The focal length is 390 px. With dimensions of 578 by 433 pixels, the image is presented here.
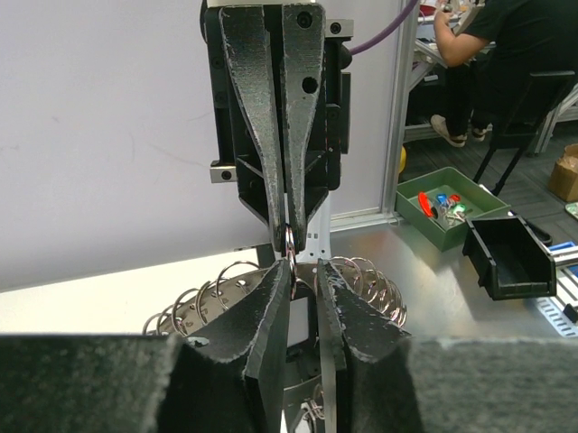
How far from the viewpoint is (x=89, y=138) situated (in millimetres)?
743

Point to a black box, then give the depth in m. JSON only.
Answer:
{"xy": [508, 258], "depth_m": 0.800}

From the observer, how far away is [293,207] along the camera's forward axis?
0.164 meters

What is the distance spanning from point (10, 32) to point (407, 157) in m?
2.305

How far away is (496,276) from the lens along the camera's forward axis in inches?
27.46

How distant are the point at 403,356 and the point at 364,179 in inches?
35.21

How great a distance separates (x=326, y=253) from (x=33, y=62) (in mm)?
571

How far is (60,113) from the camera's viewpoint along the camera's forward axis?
2.320ft

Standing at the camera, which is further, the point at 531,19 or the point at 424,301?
the point at 531,19

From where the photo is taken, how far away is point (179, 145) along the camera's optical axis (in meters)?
0.779

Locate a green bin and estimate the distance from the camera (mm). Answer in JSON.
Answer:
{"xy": [441, 204], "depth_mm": 951}

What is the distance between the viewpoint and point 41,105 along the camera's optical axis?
0.694 metres

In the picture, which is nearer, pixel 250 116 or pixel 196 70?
pixel 250 116

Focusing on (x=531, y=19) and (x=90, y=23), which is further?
(x=531, y=19)

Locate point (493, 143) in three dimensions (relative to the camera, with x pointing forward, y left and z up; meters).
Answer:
(1.859, -1.001, 0.355)

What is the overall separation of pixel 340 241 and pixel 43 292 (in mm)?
638

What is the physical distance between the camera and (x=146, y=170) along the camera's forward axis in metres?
0.797

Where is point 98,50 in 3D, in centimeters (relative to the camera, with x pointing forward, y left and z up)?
(65.9, 31.2, 27.3)

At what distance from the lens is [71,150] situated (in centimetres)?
75.0
